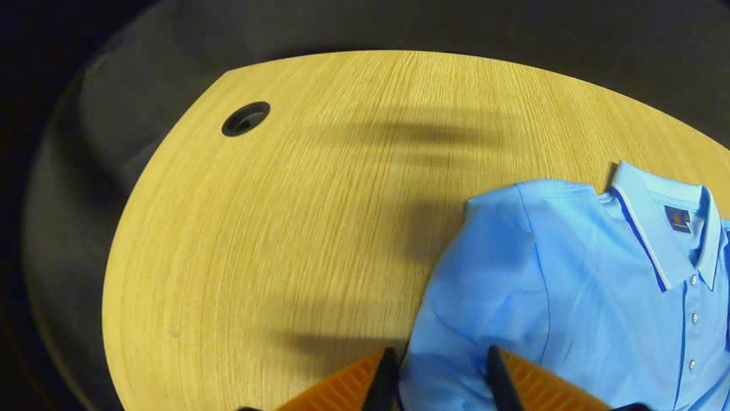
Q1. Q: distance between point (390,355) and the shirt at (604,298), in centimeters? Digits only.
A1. 13.9

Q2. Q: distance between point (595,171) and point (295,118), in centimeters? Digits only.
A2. 26.8

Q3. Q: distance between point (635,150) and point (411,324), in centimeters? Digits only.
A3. 27.8

